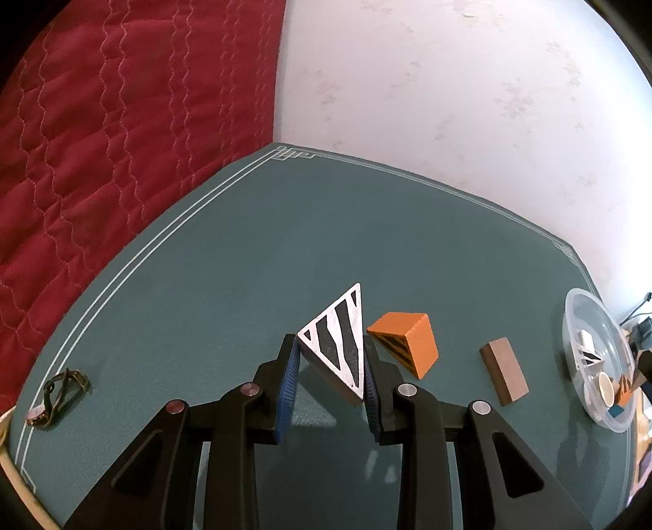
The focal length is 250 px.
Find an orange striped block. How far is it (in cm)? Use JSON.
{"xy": [412, 345], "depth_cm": 16.2}
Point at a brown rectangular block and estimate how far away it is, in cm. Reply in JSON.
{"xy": [504, 371], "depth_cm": 15.8}
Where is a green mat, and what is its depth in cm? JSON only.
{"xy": [228, 265], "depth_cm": 22.4}
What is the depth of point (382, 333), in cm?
17.7
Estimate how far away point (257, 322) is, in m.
0.186
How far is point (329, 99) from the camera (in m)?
0.442
